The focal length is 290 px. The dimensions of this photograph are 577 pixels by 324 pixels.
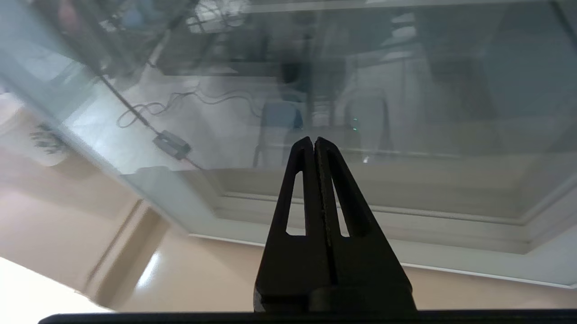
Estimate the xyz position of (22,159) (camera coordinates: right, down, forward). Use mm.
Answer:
(-457, -2, 496)

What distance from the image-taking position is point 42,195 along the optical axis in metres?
0.442

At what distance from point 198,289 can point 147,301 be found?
0.199 ft

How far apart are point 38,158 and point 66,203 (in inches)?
3.92

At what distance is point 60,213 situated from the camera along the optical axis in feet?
1.368

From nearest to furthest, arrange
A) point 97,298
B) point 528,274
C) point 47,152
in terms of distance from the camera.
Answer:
point 528,274
point 97,298
point 47,152

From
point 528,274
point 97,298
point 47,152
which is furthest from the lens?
point 47,152

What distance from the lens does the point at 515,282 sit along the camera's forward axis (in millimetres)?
281

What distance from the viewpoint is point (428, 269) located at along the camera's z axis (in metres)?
0.292

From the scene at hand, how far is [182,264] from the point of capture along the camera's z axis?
1.130 ft

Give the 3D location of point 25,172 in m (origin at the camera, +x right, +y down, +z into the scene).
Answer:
(-0.436, 0.018, 0.477)

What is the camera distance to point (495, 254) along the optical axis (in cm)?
26.1

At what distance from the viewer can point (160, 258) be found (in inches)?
13.91

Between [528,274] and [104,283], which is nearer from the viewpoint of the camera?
[528,274]

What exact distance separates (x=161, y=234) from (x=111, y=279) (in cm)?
7.1

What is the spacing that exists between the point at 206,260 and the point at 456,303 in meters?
0.266

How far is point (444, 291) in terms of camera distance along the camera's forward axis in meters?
0.285

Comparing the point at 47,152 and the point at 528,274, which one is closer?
the point at 528,274

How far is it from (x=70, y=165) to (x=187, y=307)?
325mm

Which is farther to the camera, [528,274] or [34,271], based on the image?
[34,271]

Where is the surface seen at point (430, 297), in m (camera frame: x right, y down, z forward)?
(0.137, 0.133, 0.284)

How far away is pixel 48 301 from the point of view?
1.145 ft

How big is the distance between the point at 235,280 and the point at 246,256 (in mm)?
28
